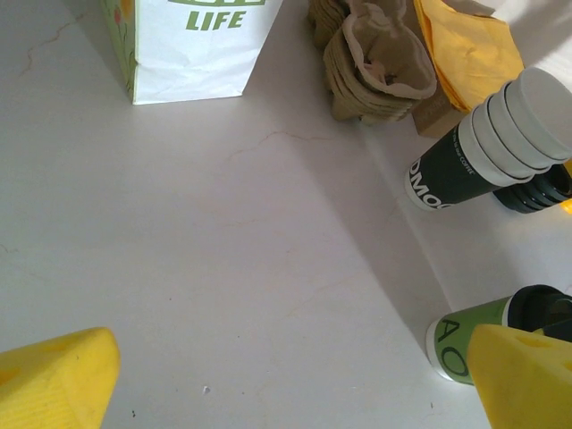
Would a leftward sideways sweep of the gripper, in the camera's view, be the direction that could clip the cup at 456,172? no
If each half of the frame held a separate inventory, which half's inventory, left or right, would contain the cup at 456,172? right
